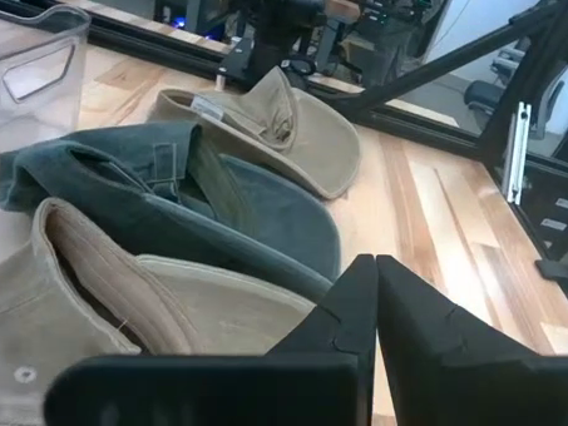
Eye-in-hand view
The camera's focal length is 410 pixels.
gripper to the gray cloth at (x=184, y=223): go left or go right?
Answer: Left.
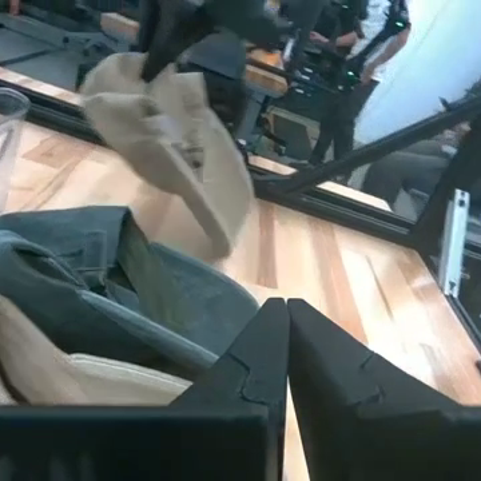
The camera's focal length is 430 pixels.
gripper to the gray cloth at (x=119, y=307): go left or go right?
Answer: Left.
